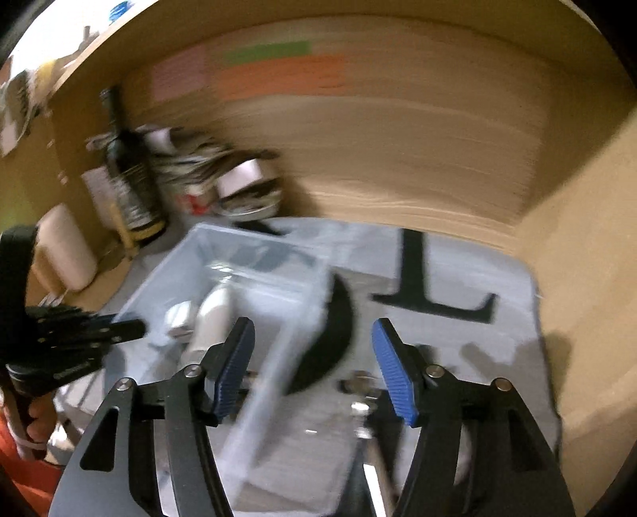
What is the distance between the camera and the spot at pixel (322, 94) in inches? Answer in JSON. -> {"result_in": 12}
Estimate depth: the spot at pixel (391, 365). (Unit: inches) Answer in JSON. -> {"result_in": 3}
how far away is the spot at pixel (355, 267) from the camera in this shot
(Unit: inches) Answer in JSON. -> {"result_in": 12}
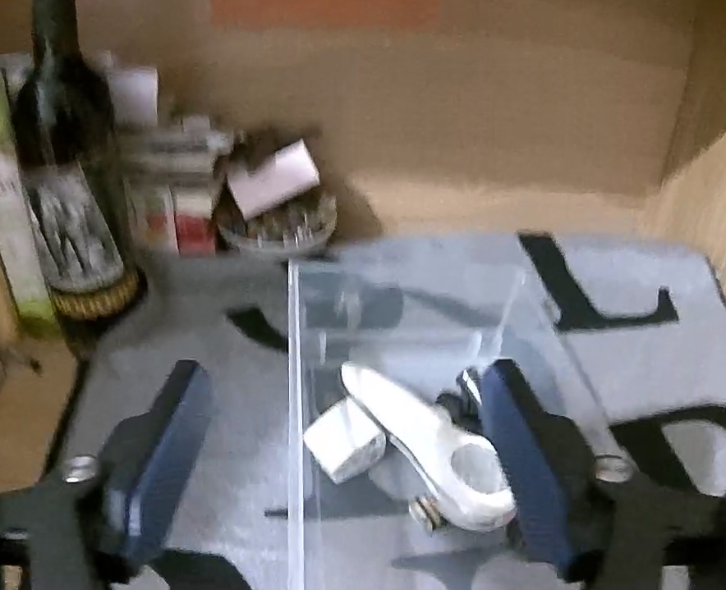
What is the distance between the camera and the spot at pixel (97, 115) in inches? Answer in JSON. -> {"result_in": 10}
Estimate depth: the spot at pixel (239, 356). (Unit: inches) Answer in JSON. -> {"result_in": 14}
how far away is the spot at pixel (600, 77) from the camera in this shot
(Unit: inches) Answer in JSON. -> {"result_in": 18}
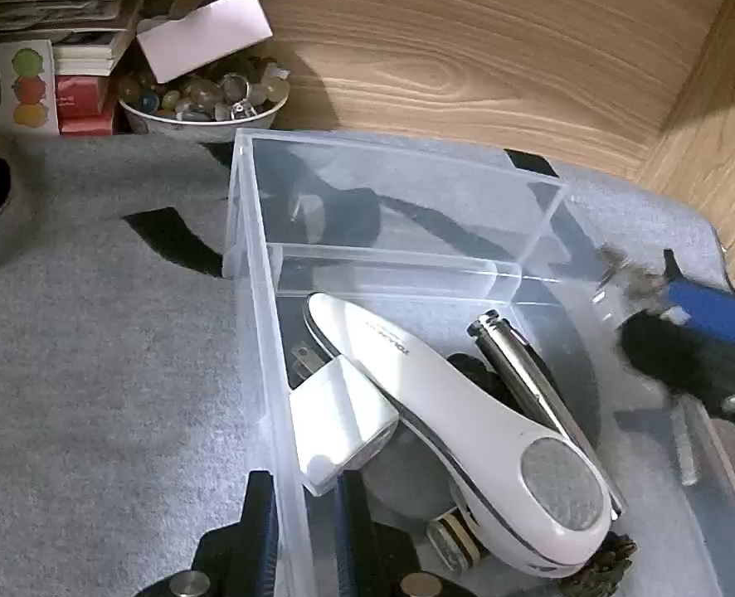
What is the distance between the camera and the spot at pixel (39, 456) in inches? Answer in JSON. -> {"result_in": 6}
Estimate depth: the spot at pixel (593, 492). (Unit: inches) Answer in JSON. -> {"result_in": 6}
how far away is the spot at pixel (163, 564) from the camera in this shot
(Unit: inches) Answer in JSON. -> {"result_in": 5}
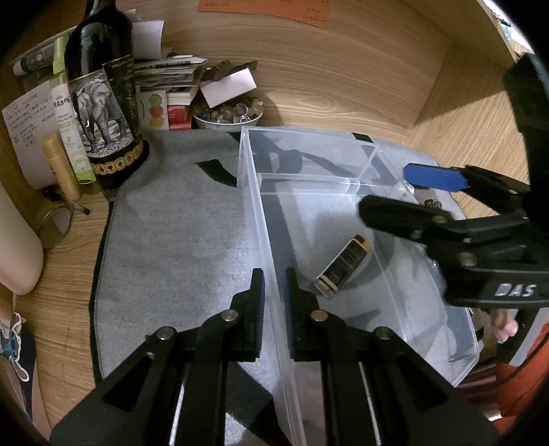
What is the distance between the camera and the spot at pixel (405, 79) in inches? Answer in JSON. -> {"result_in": 13}
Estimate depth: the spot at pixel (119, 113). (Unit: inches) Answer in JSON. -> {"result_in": 5}
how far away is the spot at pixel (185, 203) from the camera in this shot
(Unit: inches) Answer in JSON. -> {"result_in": 8}
